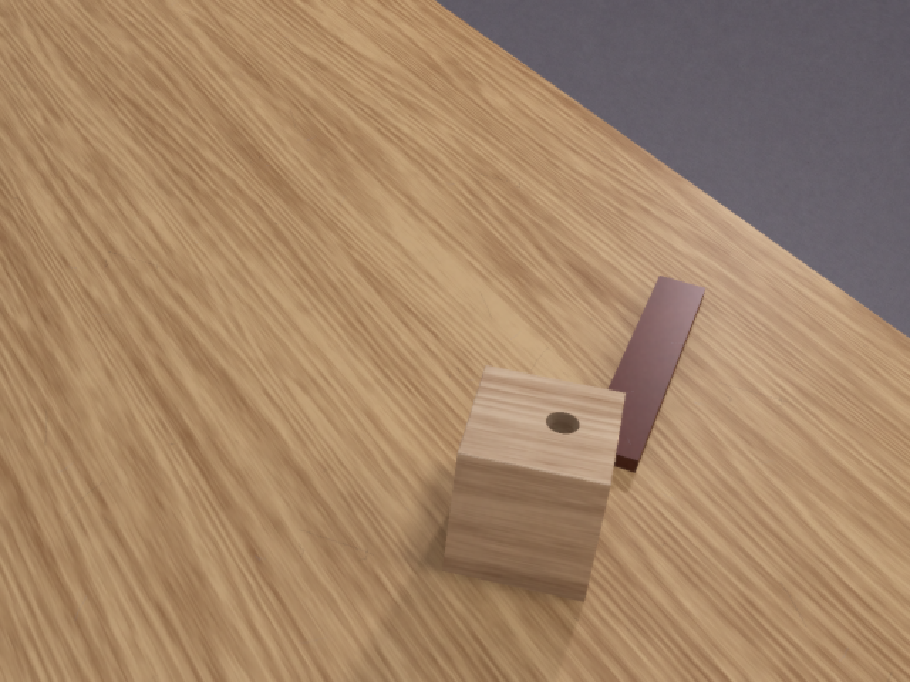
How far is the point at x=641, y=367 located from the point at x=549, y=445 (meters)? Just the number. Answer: 0.180
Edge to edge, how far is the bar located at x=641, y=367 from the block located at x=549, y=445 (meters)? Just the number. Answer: 0.033
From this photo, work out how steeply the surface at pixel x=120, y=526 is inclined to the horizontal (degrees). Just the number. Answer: 0
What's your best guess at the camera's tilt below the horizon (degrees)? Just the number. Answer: 36
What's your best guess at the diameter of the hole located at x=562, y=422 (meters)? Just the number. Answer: 0.016
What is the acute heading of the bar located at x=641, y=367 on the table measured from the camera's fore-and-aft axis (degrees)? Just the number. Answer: 16
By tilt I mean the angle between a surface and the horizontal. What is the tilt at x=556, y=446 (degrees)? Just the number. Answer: 0
